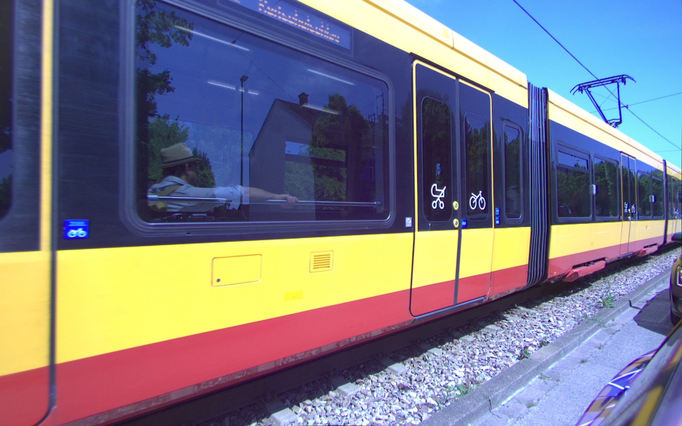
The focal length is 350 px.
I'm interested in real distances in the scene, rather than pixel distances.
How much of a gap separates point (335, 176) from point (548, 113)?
380 centimetres

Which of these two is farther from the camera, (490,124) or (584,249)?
(584,249)

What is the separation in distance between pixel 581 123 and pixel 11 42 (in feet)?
25.0

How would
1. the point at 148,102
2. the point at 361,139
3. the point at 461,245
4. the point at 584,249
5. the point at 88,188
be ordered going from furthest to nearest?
the point at 584,249 > the point at 148,102 > the point at 461,245 > the point at 361,139 > the point at 88,188

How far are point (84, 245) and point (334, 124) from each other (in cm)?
254

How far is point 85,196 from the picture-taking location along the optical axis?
1.74m

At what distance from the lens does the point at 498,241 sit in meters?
4.28

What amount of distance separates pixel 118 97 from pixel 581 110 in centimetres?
731

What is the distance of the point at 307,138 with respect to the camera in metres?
4.44

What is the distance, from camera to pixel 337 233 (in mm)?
2636

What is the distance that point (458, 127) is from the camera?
3728 mm

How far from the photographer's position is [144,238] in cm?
180

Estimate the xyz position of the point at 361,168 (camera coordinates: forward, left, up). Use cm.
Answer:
(297, -21, 33)

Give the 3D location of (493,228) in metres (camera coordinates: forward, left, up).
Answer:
(4.19, -1.86, -0.22)

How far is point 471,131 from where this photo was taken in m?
4.29

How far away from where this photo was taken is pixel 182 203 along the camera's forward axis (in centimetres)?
211

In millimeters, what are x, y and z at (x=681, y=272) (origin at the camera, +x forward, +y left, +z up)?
(4378, -4281, -755)

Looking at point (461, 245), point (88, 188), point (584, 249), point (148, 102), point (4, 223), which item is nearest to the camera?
point (4, 223)

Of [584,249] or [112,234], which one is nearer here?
[112,234]

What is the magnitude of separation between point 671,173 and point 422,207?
14606mm

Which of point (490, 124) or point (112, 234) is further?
point (490, 124)

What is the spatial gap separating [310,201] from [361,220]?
0.46 metres

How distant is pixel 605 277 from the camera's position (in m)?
8.26
